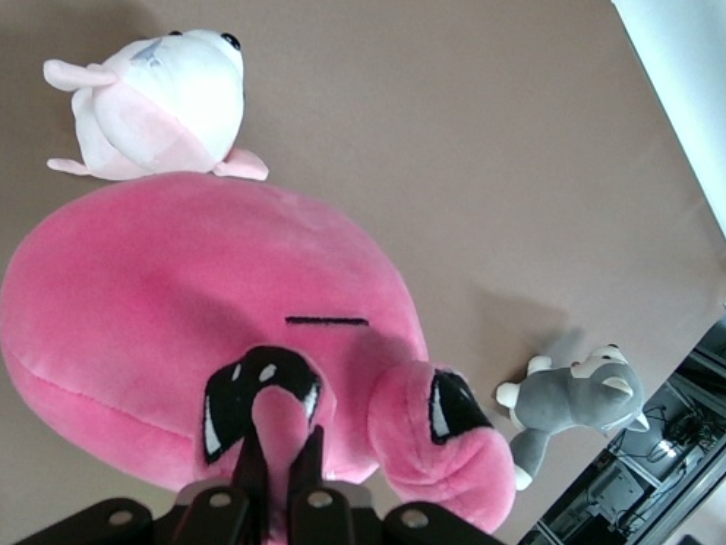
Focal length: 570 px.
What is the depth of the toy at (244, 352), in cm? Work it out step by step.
True size ≈ 19.0 cm
Endpoints: (38, 225), (507, 514)
Size in the image = √((507 - 38)² + (514 - 225)²) = 551 px
Distance from the camera = focal length × true size / size in the image = 570 × 19.0 / 551 = 19.7 cm
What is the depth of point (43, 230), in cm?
21.0
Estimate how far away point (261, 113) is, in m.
0.563
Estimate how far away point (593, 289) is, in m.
0.911
